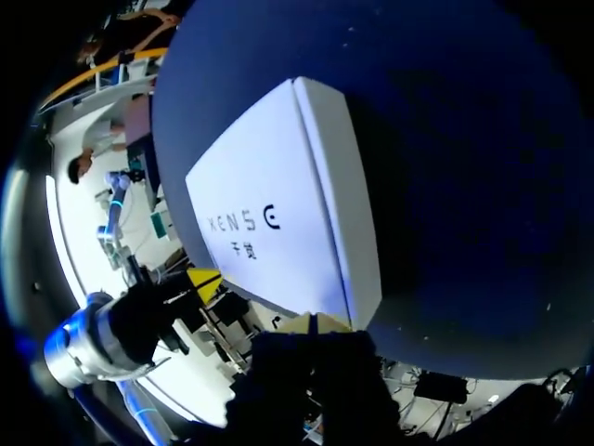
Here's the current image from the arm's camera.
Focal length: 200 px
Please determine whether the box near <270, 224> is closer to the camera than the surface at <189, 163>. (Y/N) Y
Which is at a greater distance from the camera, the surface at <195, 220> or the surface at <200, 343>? The surface at <200, 343> is the more distant one.
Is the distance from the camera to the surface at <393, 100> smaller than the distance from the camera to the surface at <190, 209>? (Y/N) Y
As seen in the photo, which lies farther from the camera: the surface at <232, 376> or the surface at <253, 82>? That would be the surface at <232, 376>.
